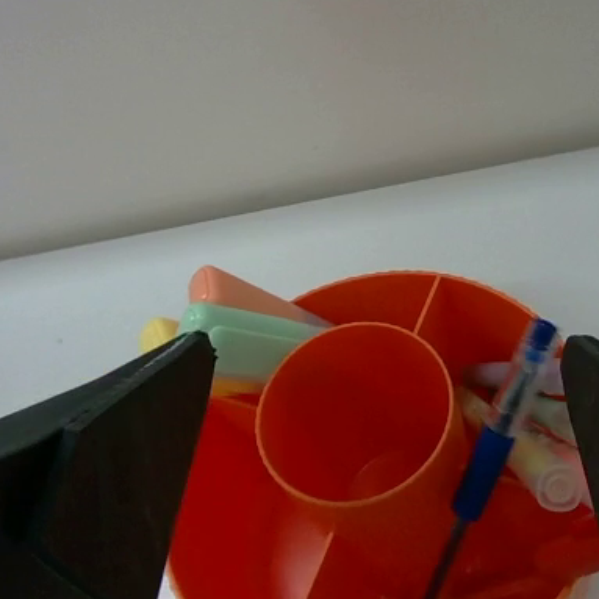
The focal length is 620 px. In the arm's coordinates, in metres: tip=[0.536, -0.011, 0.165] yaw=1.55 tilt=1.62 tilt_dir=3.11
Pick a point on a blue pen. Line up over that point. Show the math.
Blue pen: pixel (521, 385)
Spot straight below the gripper: (463, 566)
Error right in the picture ~ 0.033 m
Error up in the picture ~ 0.015 m
Picture right, in the arm's axes = (cos(yaw), sin(yaw)) = (cos(1.55), sin(1.55)) = (0.021, 1.000)
Picture up, in the arm's axes = (-sin(yaw), cos(yaw)) = (-1.000, 0.021)
Move = error right * picture right + error up * picture up = 0.033 * (0.021, 1.000) + 0.015 * (-1.000, 0.021) = (-0.014, 0.033) m
Goal = tip + move = (0.536, -0.011) + (-0.014, 0.033) = (0.522, 0.022) m
Length of the move = sqrt((-0.014)**2 + 0.033**2) = 0.036 m
Lined up before moving (within 0.02 m)? 0.036 >= 0.02, so no
